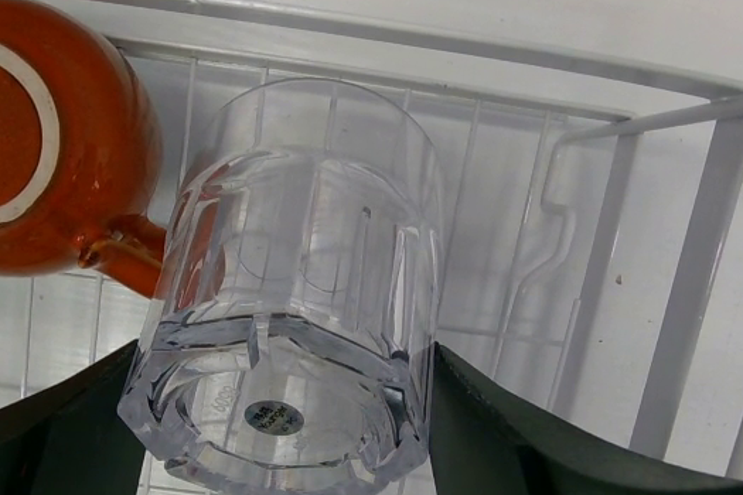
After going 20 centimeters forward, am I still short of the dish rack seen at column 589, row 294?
No
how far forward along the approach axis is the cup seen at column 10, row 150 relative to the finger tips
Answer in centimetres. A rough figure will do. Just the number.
4
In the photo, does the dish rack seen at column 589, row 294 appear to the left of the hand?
No
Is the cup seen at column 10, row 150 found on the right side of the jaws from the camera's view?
No
